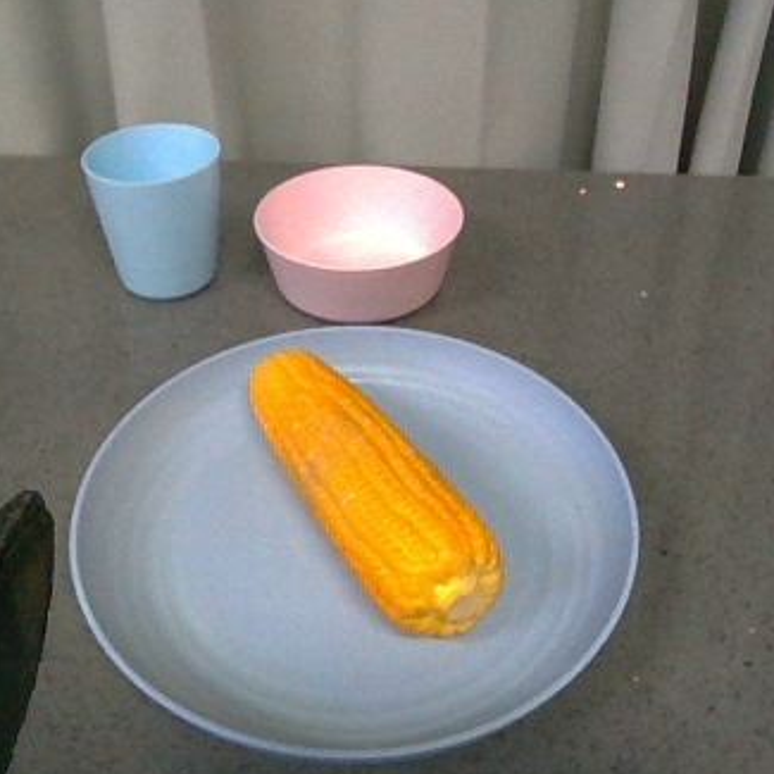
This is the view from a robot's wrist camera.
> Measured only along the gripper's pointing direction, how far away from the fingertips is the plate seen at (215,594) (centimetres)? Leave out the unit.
19.0
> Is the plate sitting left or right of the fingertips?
left
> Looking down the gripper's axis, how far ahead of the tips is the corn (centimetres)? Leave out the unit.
17.6
